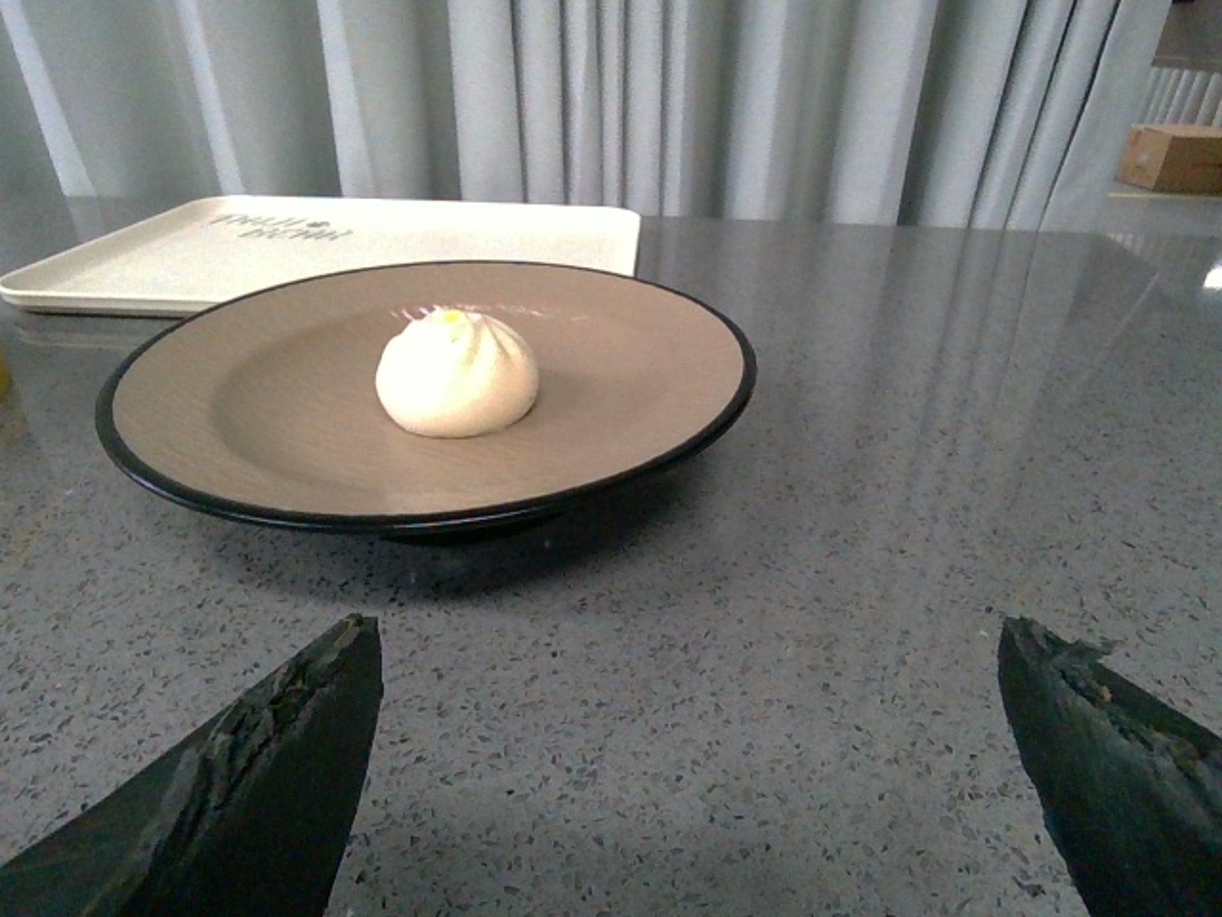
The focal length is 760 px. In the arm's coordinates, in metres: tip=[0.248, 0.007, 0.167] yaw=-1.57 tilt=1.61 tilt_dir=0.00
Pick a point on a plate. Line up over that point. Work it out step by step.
Plate: pixel (243, 415)
Going straight down, the gripper lands: below the picture
Gap right in the picture ≈ -0.137 m
Gap up in the picture ≈ 0.163 m
Picture right, in the arm's axes = (cos(yaw), sin(yaw)) = (cos(-1.57), sin(-1.57)) = (0.001, -1.000)
Picture up, in the arm's axes = (-sin(yaw), cos(yaw)) = (1.000, 0.001)
Move = gap right · picture right + gap up · picture up = -0.137 · (0.001, -1.000) + 0.163 · (1.000, 0.001) = (0.163, 0.137) m
New position = tip + move = (0.248, 0.007) + (0.163, 0.137) = (0.411, 0.144) m
Distance to move = √(0.163² + 0.137²) = 0.213 m
Lined up to begin with (within 0.02 m)? 0.213 ≥ 0.02, so no
